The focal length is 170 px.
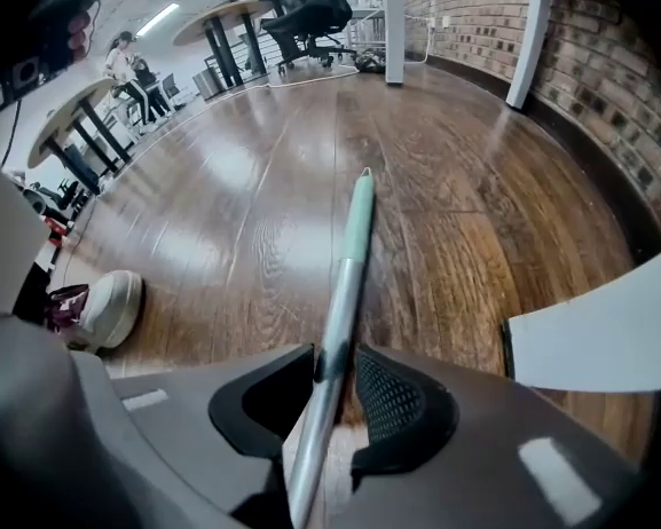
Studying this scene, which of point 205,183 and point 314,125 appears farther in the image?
point 314,125

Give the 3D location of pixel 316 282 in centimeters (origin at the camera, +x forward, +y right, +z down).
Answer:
(14.0, -1.1, 1.5)

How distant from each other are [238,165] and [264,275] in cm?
21.8

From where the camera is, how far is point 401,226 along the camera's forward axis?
151mm

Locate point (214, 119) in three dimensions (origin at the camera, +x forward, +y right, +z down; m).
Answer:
(0.466, -0.445, -0.549)

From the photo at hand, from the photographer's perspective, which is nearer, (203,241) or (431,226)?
(431,226)

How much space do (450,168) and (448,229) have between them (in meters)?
0.11

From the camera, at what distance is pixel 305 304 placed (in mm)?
134

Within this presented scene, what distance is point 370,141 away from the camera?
221mm

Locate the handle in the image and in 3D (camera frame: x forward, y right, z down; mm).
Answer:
[348, 252], at (137, 15, -10)

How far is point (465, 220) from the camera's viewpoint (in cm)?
14.4

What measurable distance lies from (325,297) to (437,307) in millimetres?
86

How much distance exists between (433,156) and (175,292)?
0.36 meters

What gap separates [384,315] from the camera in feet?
0.40

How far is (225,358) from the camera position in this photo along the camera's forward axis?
0.12 m

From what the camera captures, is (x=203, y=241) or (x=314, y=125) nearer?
(x=203, y=241)

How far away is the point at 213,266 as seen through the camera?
0.535 feet

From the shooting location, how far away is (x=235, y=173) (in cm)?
23.4
